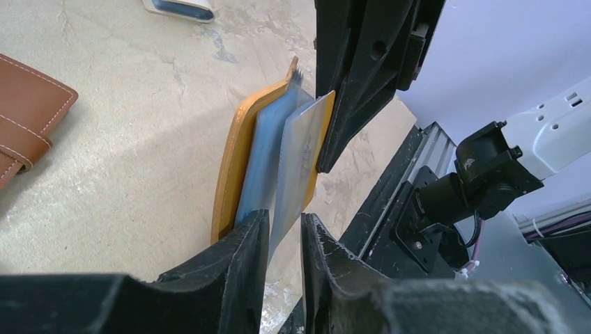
**Tell me the sideways offset of the card holder at 230,167 relative to the end effector. No need to be exact.**
Left 19 mm.

**How big is the sideways gap from the hand to the light blue card at 264,156, and which way? No need to be exact.**
Left 7 mm.

**What forward advance puts the fingertips level with the light blue card at 264,156? No need to be exact.**
6 mm.

